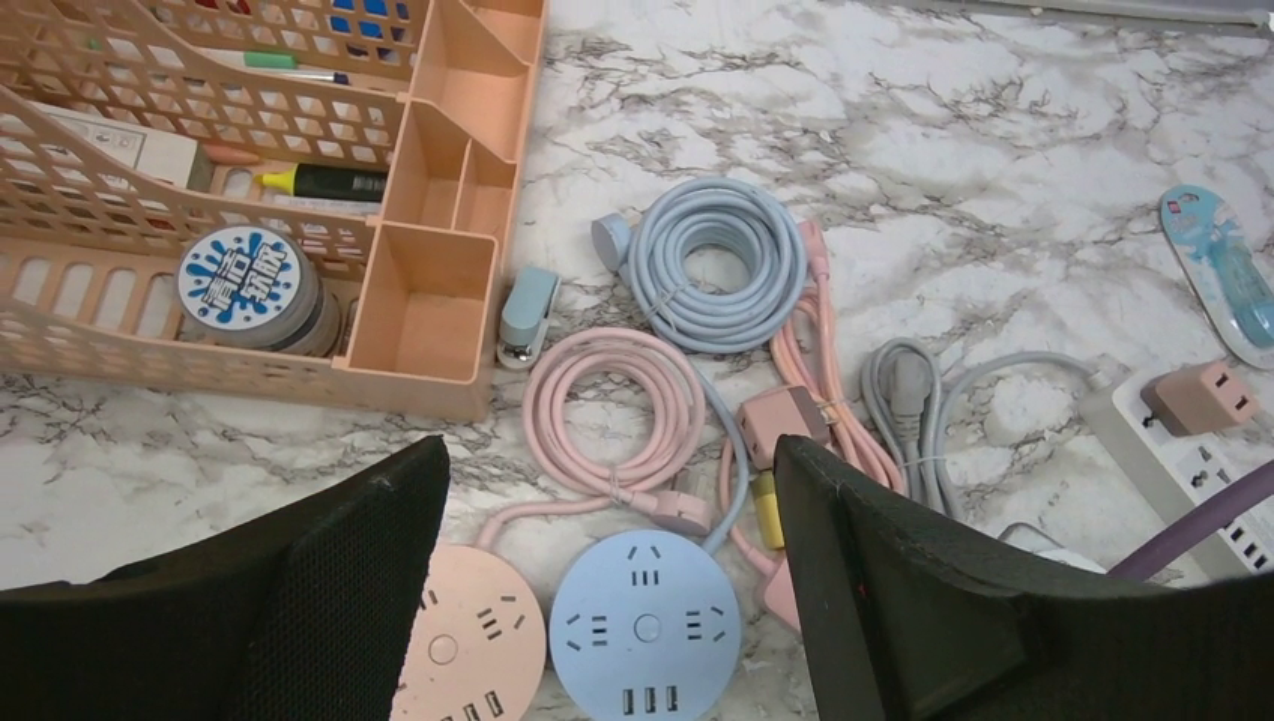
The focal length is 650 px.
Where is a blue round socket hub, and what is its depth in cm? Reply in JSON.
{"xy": [643, 622], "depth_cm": 36.0}
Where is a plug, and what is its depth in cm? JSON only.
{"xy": [1201, 401], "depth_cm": 42.1}
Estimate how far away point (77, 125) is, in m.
0.370
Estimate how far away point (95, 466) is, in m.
0.364
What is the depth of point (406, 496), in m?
0.121
